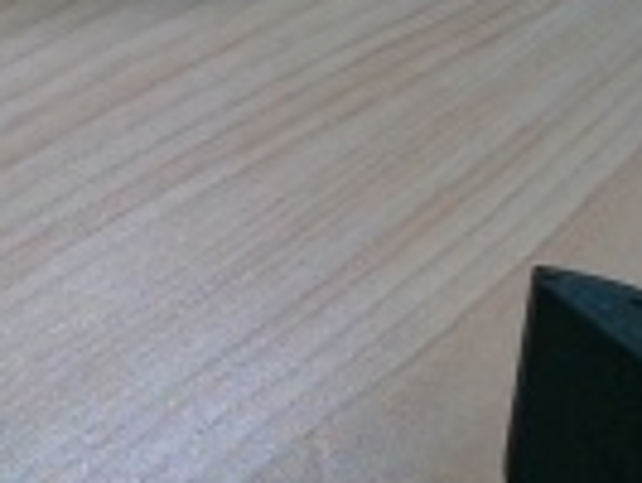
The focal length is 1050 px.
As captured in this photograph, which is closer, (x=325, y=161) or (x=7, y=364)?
(x=7, y=364)

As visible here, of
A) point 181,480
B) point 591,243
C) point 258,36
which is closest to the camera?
point 181,480

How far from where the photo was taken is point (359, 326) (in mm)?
151

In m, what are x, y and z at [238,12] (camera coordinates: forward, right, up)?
(0.196, -0.016, 0.042)

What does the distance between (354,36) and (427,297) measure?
2.37 inches

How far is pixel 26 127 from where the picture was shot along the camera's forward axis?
6.62 inches

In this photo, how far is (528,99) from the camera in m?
0.189

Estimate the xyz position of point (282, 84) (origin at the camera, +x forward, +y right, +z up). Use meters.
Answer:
(0.184, -0.007, 0.027)

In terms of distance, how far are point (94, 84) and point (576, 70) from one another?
8.4 centimetres

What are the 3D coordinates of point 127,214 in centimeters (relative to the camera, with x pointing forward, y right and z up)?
(15.8, -3.0, 0.4)

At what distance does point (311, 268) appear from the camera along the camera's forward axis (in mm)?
157

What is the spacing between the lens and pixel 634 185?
0.177m

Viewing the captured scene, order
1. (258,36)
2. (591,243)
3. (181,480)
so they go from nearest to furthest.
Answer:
(181,480) → (591,243) → (258,36)

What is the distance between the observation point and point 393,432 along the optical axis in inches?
5.50

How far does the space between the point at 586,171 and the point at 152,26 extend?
77 mm

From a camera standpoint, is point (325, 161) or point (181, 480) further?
point (325, 161)

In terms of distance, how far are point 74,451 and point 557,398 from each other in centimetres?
6.2

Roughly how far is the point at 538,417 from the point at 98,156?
0.297ft

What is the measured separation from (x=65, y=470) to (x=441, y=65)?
0.334 feet

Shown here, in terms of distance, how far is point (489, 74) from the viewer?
7.55 inches

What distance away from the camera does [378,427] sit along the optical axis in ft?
0.458

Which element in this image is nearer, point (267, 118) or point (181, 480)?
point (181, 480)

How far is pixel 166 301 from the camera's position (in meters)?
0.148
